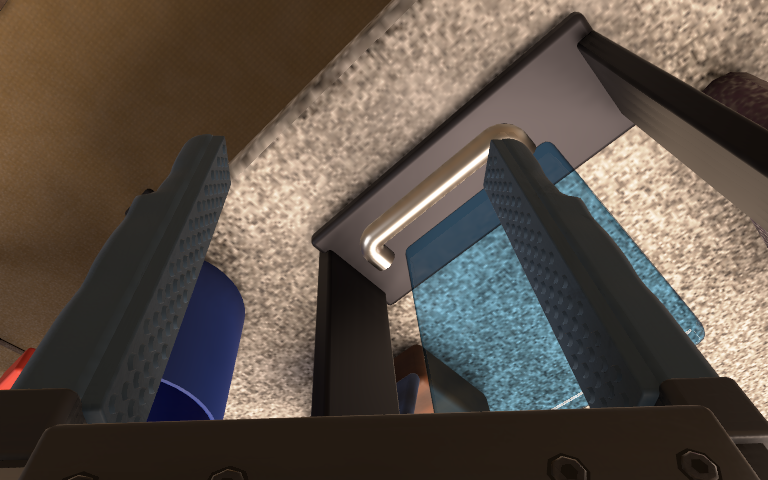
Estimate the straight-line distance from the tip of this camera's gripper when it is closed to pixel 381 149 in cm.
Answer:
24.2

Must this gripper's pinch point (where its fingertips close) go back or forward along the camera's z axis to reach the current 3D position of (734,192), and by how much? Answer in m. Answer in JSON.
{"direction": "forward", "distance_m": 0.091}

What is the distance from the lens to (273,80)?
3.582 feet

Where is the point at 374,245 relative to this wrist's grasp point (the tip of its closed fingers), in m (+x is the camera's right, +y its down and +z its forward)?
(0.002, 0.028, 0.133)

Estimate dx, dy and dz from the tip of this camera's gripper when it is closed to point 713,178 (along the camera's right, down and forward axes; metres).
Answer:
(0.179, -0.007, 0.109)

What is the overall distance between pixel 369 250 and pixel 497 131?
0.096 metres

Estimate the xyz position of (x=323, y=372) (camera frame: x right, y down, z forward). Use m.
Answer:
(-0.037, 0.082, 0.327)

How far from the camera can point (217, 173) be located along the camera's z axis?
145 mm

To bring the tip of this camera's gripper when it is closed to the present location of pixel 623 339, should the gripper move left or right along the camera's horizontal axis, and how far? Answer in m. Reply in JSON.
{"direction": "right", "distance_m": 0.049}

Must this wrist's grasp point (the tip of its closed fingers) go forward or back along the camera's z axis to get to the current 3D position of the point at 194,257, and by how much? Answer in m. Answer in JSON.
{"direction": "back", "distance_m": 0.045}

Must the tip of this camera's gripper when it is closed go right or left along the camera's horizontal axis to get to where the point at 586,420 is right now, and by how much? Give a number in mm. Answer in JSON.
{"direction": "right", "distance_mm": 32}

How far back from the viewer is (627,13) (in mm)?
361

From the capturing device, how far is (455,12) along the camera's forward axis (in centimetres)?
35.3

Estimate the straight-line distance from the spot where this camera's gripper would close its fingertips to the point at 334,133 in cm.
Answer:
23.6

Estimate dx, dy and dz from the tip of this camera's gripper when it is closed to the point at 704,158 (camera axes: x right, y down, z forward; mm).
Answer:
(167, -16, 96)

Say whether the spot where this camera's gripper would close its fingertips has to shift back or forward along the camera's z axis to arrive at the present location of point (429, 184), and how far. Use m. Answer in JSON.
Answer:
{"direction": "forward", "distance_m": 0.117}

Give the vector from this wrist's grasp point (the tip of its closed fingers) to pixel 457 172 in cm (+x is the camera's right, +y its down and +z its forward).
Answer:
(4.6, -1.1, 11.1)

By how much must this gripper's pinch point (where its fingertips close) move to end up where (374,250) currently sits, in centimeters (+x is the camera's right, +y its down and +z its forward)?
(0.2, 3.1, 13.5)
